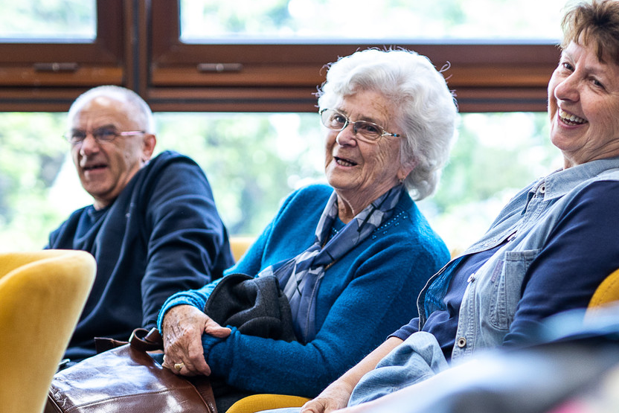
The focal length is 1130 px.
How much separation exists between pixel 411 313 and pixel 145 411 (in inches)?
21.8

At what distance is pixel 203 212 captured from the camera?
3042mm

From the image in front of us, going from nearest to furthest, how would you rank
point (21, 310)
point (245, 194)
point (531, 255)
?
1. point (21, 310)
2. point (531, 255)
3. point (245, 194)

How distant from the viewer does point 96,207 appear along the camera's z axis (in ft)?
11.1

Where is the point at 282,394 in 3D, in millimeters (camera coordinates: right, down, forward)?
(-54, 381, 2281)

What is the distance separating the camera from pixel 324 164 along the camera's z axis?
8.42 feet

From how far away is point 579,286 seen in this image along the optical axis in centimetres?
173

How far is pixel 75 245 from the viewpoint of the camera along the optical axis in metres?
3.33

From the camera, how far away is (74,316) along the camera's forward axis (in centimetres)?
168

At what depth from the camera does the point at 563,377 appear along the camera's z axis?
592mm

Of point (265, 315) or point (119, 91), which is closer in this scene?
point (265, 315)

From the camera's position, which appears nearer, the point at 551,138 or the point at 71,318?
the point at 71,318

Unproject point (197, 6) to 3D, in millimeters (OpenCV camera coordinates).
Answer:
(-385, -699, 4084)

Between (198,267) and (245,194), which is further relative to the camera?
(245,194)

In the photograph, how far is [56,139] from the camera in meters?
4.09

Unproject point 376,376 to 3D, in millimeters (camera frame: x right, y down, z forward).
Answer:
(116, 291, 1915)

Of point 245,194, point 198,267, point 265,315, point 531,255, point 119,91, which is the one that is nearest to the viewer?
point 531,255

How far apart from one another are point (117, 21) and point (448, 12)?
1.15 m

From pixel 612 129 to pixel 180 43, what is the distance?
7.38 ft

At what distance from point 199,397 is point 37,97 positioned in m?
2.10

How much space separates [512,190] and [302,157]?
76 cm

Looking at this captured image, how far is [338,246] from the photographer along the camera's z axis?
7.84 ft

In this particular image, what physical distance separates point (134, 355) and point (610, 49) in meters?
1.14
